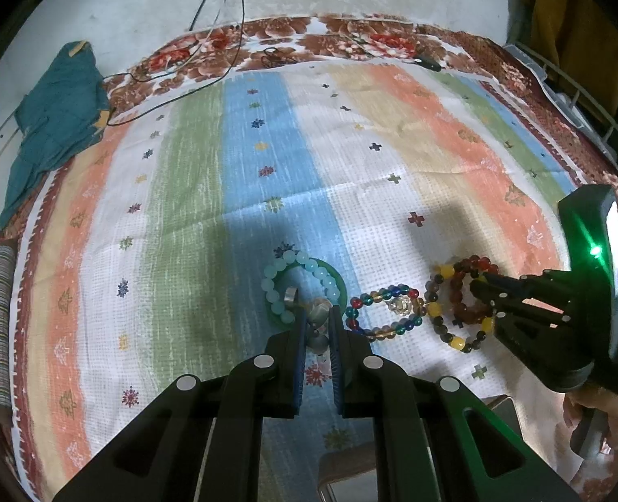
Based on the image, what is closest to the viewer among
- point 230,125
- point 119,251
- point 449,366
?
point 449,366

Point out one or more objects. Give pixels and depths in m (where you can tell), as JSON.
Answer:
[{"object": "green bangle", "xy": [340, 285]}, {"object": "light turquoise bead bracelet", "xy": [289, 266]}, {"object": "multicoloured bead bracelet", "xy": [378, 311]}, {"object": "small metal ring", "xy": [291, 297]}, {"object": "striped bedspread", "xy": [272, 157], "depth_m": 0.300}]

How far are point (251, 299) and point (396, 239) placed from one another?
0.150 metres

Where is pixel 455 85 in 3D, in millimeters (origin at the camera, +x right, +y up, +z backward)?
(365, 424, -447)

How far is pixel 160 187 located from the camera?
285 millimetres

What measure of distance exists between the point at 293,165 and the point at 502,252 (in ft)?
0.901

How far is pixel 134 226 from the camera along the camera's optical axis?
0.834ft

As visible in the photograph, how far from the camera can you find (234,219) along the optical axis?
0.257 metres

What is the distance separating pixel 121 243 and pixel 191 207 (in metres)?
0.104

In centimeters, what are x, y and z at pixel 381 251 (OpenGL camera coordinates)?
(6.9, -0.1, -23.2)

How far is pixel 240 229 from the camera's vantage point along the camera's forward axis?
9.90 inches

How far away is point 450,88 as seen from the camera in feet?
1.408

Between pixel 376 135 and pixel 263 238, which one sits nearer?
pixel 263 238

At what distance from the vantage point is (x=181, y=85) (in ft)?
1.470

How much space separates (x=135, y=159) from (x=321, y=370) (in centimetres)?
41.0

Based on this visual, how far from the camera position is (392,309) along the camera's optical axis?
206 mm

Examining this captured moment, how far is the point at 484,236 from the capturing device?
9.31 inches
